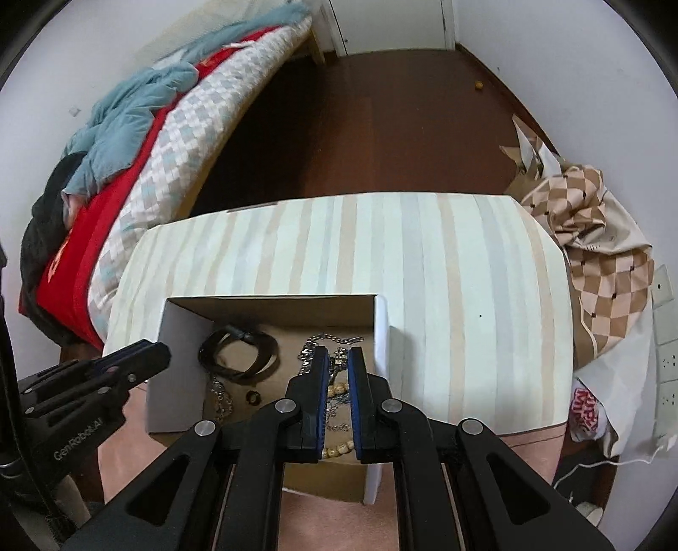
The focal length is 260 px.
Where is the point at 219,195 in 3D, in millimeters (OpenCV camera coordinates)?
(-513, -402, 1002)

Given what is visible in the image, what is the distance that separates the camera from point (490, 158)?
0.768 meters

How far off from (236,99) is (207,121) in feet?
0.459

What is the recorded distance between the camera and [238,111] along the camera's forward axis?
552 millimetres

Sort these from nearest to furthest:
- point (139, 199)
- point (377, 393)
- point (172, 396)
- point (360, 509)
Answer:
point (377, 393)
point (360, 509)
point (172, 396)
point (139, 199)

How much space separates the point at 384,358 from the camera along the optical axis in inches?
5.10

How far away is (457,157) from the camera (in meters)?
0.800

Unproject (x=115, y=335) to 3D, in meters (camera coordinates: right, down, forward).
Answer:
(-0.337, 0.073, 0.285)

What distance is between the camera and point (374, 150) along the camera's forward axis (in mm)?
893

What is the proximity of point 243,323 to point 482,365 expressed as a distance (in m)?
0.203

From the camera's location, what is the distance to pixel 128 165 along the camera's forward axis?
1.300ft

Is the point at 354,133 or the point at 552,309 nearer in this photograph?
the point at 552,309

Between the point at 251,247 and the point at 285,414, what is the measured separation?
22.5 centimetres

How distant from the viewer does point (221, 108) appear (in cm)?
50.0

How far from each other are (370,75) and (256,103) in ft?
2.438

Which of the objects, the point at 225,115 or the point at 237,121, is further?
the point at 237,121

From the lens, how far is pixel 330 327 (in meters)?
0.212
